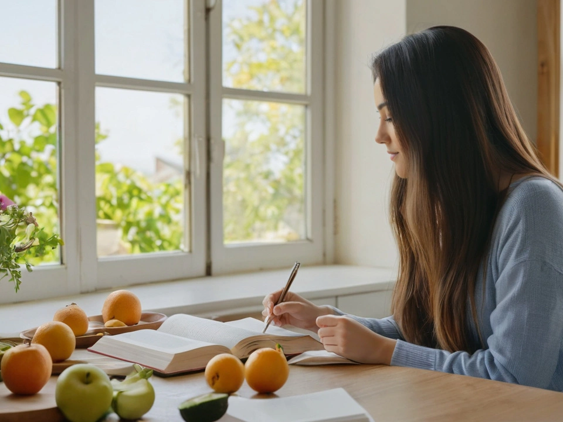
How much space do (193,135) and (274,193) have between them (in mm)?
446

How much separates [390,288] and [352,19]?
3.60ft

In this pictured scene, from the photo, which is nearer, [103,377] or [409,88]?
[103,377]

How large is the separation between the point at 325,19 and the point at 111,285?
1371mm

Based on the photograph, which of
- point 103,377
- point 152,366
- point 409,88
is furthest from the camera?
point 409,88

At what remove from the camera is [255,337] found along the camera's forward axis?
1316 millimetres

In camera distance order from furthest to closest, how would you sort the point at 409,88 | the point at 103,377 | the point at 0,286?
the point at 0,286
the point at 409,88
the point at 103,377

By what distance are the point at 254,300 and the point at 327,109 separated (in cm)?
108

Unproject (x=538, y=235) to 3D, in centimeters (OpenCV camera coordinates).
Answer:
(46, 4, 127)

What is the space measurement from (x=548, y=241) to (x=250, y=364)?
1.91ft

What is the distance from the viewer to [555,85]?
9.12 ft

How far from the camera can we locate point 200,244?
8.35 feet

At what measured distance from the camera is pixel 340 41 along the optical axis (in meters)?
2.87

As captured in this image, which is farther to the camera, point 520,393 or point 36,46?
point 36,46

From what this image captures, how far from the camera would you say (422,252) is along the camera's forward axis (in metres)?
1.52

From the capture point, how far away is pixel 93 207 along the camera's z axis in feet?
7.42

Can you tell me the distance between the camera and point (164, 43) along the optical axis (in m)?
2.47

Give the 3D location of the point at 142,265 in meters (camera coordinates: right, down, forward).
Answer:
(-0.46, 0.18, 2.39)

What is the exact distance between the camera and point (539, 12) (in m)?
2.82

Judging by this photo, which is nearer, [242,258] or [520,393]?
[520,393]

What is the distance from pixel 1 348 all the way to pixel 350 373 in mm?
595

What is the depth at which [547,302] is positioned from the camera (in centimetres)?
123

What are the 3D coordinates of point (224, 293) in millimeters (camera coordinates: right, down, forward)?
(-173, 251, 2152)
